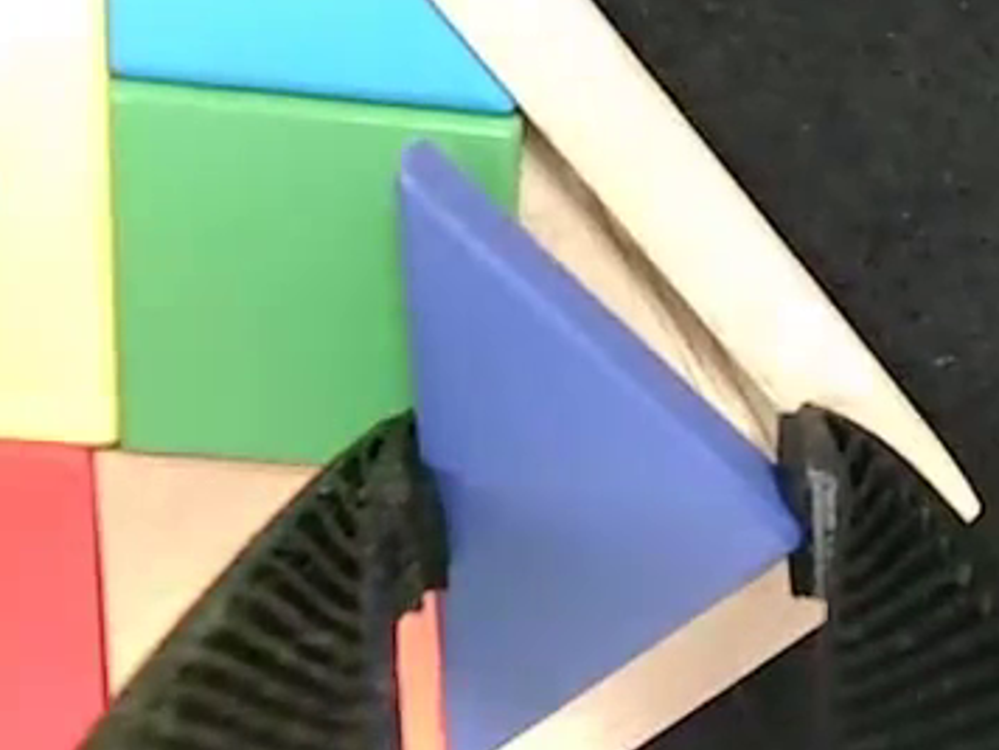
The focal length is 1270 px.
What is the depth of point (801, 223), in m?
0.129
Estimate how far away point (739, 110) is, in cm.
12.5
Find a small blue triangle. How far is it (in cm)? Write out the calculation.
Location: (610, 509)
Endpoints: (429, 457), (730, 428)
Apparent span = √((730 - 429)² + (457 - 428)²) = 302 px
True span ≈ 2.9 cm
Depth = focal length × true span / apparent span = 1270 × 2.9 / 302 = 12.2 cm
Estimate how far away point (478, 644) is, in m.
0.129
